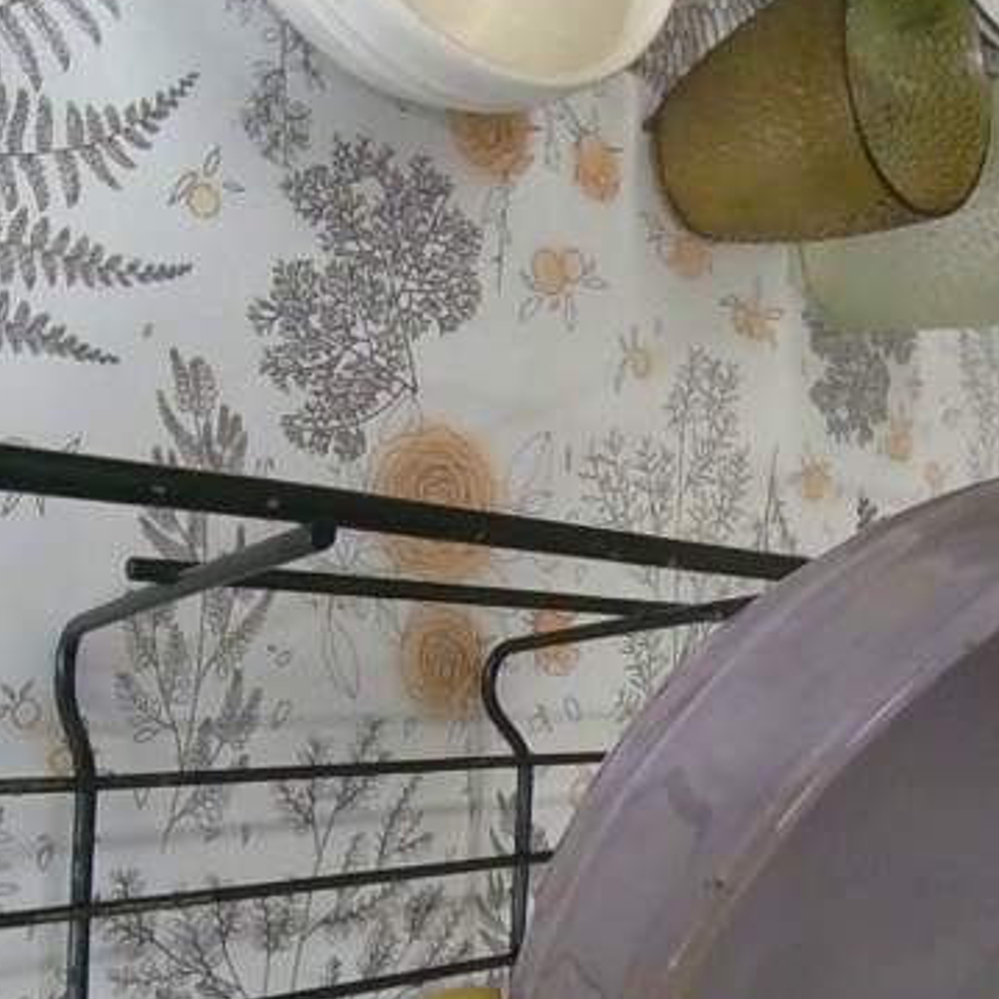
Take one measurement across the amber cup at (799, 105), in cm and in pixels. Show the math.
Real size ≈ 9.4 cm
Edges: (656, 123), (987, 82)
Size in pixels = √((987 − 656)² + (123 − 82)²) = 334 px
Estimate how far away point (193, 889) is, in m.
0.25
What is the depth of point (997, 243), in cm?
31.7
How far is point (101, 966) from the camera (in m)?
0.24
